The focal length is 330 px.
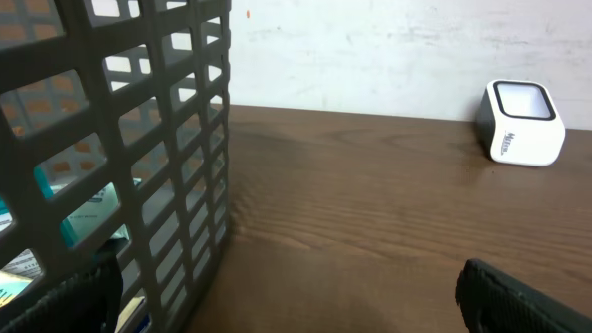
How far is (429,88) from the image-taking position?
553mm

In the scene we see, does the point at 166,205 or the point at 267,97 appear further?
the point at 267,97

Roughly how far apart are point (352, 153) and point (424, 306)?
25.3cm

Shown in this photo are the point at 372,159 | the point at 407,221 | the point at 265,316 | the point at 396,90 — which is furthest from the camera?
the point at 396,90

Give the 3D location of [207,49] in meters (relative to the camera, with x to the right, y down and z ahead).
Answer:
(-0.051, -0.067, 0.185)

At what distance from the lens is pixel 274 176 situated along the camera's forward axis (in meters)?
0.427

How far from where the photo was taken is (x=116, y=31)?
11.4 cm

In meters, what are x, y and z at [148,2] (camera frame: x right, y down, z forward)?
(-0.059, -0.065, 0.128)

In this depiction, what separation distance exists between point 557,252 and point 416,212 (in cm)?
13.7

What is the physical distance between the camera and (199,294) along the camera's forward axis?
26.8 cm

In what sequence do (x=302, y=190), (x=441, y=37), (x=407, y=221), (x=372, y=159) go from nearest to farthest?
(x=407, y=221)
(x=302, y=190)
(x=372, y=159)
(x=441, y=37)

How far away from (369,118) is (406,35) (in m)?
0.148

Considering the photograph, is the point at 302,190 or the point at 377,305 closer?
the point at 377,305

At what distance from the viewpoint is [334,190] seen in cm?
40.2

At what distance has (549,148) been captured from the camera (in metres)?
0.430

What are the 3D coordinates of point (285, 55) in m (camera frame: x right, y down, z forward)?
(-0.020, -0.197, 0.572)

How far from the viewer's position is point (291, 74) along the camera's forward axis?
587 millimetres

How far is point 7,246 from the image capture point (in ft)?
0.296

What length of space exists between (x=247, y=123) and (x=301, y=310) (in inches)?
14.50

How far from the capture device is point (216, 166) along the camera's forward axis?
0.793 feet

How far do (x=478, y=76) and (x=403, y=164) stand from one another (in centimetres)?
22.4

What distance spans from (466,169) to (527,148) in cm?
8.8
